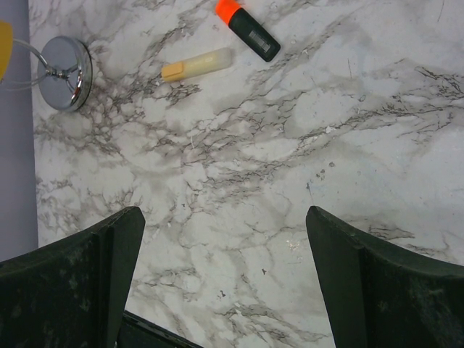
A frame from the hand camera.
In a per-half count of items, which half's total, left or right, does the marble not add to? Answer: left
Using clock directions with 12 straight ahead, is the marble nearer 9 o'clock or 3 o'clock for someone in front of the camera facing it? Answer: 9 o'clock
